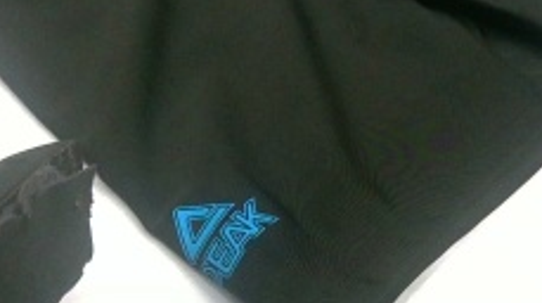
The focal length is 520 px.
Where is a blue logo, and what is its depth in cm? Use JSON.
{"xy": [218, 230], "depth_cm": 16.2}
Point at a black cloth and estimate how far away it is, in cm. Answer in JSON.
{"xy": [299, 29], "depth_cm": 23.8}
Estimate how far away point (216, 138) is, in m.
0.189
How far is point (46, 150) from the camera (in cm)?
8.3
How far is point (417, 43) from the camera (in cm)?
24.1
